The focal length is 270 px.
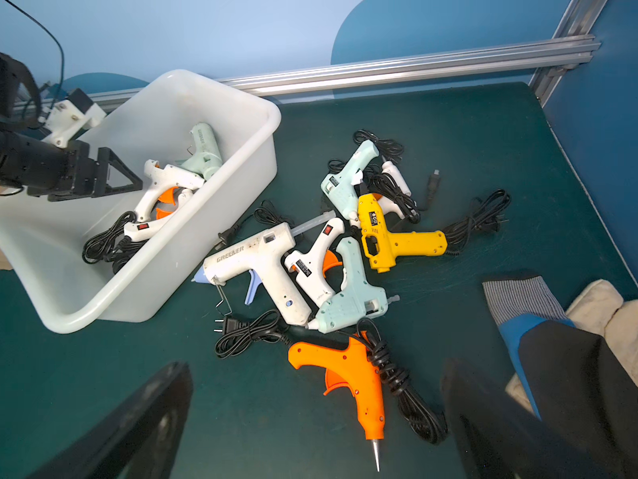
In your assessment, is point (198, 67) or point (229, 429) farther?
point (198, 67)

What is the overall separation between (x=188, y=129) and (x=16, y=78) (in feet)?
1.009

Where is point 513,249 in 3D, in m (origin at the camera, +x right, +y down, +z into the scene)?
(0.286, 0.013, 0.405)

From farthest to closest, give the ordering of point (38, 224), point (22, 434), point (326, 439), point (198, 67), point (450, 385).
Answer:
point (198, 67) > point (38, 224) > point (22, 434) > point (326, 439) > point (450, 385)

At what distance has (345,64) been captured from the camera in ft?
1.752

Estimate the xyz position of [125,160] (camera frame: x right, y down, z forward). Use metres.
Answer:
(-0.377, -0.143, 0.502)

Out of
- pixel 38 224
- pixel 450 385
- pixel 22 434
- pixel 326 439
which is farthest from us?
pixel 38 224

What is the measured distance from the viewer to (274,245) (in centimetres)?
40.1

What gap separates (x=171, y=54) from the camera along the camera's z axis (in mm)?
546

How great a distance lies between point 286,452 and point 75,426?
290mm

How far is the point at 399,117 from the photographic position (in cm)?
56.0

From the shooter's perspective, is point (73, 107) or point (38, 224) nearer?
point (73, 107)

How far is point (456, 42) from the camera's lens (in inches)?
18.95

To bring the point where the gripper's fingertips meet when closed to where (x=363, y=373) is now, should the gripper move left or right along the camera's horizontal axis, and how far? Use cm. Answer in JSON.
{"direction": "right", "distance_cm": 5.4}

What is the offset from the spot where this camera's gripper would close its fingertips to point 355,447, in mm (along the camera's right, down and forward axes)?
(43, 174, 220)

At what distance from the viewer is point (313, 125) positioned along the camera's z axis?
0.583 metres

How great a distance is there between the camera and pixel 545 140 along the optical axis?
1.612 ft

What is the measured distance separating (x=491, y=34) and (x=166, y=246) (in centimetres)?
62.1

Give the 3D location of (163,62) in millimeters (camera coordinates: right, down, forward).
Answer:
(-343, -362, 562)

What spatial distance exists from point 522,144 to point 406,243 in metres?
0.310

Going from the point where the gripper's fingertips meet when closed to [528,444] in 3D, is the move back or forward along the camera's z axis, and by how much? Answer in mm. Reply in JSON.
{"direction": "back", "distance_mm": 32}

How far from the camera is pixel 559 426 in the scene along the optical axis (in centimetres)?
28.2

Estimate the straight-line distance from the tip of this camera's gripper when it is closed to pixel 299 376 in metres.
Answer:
0.287

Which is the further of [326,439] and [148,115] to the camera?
[148,115]

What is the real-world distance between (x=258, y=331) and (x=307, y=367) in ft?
0.266

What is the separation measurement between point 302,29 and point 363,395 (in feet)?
1.878

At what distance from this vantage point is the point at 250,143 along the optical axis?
0.393 meters
